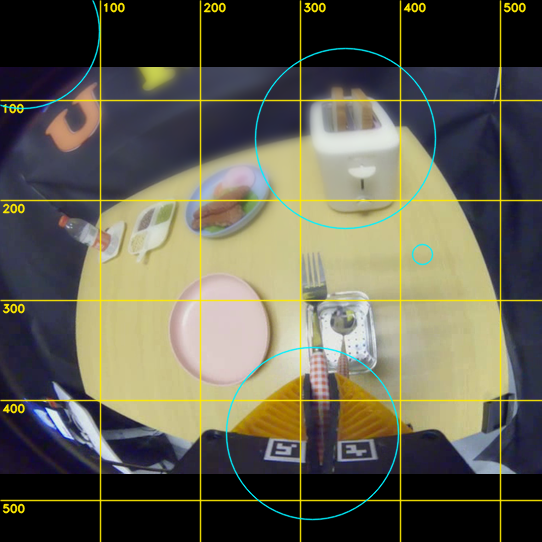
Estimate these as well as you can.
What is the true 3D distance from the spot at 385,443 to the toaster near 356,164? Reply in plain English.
The spot at 385,443 and the toaster near 356,164 sit about 13.1 inches from each other.

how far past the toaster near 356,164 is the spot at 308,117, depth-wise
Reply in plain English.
Depth-wise, the spot at 308,117 exceeds the toaster near 356,164 by 11.2 inches.

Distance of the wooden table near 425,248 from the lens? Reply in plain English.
From the viewpoint of this photo, the wooden table near 425,248 is 12.7 inches away.

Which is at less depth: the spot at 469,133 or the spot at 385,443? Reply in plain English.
Of the spot at 469,133 and the spot at 385,443, the camera is closer to the spot at 385,443.

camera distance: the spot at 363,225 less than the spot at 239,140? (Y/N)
Y.

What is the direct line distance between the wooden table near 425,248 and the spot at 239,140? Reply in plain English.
The segment joining the wooden table near 425,248 and the spot at 239,140 has a length of 25.8 inches.

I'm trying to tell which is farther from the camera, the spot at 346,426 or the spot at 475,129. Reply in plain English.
Of the spot at 346,426 and the spot at 475,129, the more distant from the viewpoint is the spot at 475,129.

